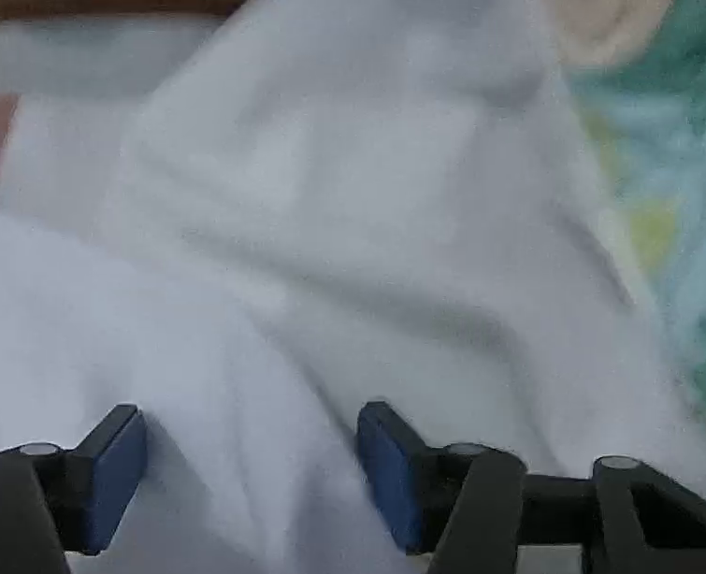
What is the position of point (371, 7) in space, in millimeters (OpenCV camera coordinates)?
(7, -81, 195)

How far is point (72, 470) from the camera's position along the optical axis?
9.9 cm

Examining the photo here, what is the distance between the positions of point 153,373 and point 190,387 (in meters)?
0.010

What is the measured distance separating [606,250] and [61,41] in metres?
0.202

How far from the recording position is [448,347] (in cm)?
18.1

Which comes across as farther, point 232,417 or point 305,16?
point 305,16

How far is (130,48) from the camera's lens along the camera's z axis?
235 millimetres

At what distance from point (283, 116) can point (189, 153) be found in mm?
30

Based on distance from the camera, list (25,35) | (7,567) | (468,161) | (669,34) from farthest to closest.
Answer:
(25,35)
(468,161)
(669,34)
(7,567)

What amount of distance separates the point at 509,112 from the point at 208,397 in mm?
109

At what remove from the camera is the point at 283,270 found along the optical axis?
0.187m

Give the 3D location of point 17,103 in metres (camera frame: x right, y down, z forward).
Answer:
(-0.118, -0.066, 0.225)

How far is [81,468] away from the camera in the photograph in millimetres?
100

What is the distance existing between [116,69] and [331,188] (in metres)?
0.098

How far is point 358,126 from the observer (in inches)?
7.98

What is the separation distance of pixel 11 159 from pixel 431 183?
0.451ft

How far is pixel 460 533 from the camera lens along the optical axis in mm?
77

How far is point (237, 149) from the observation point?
0.202m

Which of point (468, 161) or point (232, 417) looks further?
point (468, 161)

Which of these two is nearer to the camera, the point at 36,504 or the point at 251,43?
the point at 36,504

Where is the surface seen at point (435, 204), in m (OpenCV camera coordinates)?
(0.023, -0.023, 0.194)

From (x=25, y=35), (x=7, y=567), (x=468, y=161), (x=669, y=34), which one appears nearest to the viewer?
(x=7, y=567)

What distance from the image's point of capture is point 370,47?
0.201m
